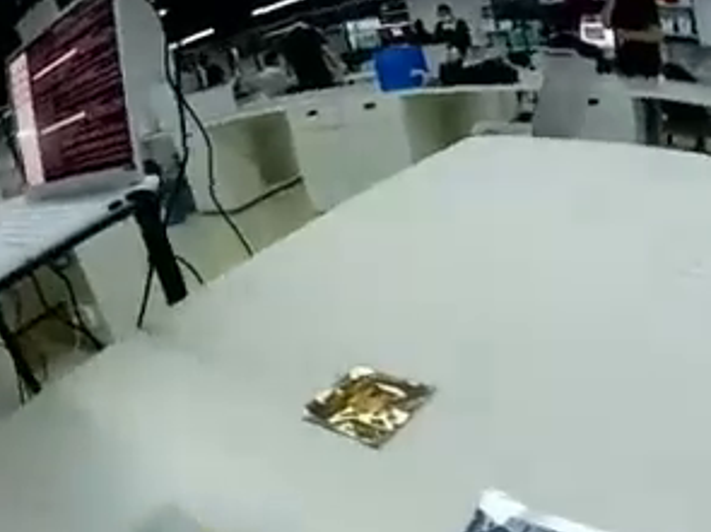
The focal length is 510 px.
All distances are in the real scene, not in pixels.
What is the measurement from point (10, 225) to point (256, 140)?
3.370 meters

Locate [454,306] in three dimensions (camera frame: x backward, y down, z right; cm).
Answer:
(-42.4, 3.2, 8.3)

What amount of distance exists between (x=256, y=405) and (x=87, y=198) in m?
0.343

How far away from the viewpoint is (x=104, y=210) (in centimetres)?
46.9

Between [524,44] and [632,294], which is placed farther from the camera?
[524,44]

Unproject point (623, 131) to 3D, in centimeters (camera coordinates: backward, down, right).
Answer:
(-197.7, -64.2, 118.1)

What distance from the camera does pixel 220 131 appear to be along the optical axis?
3.546 metres

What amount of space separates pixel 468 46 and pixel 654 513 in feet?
18.316

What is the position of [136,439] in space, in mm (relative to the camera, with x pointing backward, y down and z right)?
(-322, 121, -155)

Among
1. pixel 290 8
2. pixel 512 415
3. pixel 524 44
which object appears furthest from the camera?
pixel 290 8

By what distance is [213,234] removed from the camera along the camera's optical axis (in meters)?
3.373

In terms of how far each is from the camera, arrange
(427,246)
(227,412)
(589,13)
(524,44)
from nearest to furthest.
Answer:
1. (227,412)
2. (427,246)
3. (589,13)
4. (524,44)

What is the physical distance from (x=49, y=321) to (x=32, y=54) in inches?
78.53

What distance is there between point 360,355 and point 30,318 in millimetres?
2377

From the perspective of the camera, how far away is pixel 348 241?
2.011 ft

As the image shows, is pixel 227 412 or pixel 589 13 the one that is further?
pixel 589 13

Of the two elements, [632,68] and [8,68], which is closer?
[8,68]

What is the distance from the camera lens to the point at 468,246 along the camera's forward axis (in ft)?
1.767

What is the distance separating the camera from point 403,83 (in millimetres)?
2723

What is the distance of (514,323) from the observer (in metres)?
0.383

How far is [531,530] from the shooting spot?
20.6 cm

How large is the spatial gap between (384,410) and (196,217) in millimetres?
3793

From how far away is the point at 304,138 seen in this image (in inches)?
117.91
